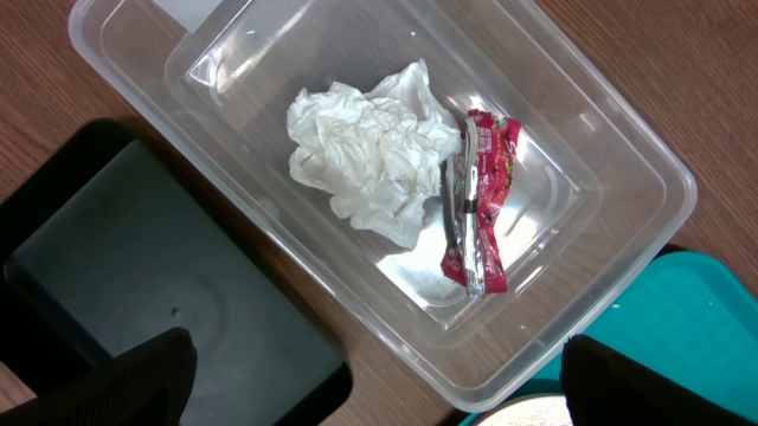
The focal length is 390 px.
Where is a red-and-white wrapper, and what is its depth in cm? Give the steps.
Pixel: (481, 202)
Opposite edges: (469, 292), (485, 112)
Apparent size = √((485 − 469)² + (292 − 112)²) = 181 px
Real size ≈ 13.2 cm
Depth = focal length × real size ÷ apparent size = 390 × 13.2 ÷ 181 = 28.4 cm
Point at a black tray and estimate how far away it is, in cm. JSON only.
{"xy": [141, 295], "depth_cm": 31.4}
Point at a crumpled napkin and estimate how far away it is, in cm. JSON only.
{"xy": [368, 154], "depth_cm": 26.4}
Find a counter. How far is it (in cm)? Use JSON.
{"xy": [49, 82], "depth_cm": 30.1}
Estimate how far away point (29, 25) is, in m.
0.298
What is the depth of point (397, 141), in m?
0.264
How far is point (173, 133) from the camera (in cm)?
20.7
